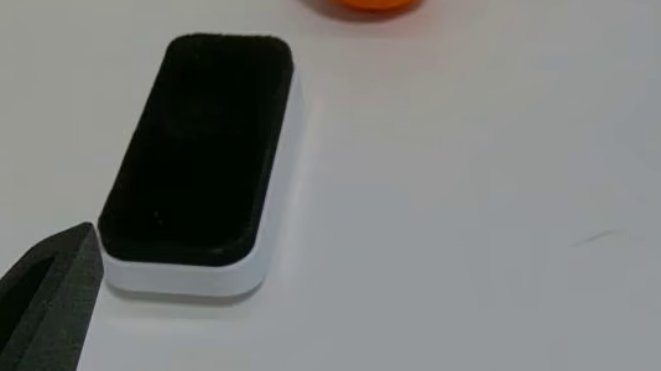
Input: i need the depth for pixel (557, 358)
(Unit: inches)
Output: 10.5 in
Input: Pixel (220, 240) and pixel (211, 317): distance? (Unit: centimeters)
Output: 3.4 cm
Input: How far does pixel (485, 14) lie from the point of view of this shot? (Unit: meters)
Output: 0.418 m
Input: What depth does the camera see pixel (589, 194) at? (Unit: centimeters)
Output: 32.3 cm
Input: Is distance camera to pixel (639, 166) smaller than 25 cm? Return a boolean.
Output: False
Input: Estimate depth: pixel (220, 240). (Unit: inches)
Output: 10.5 in
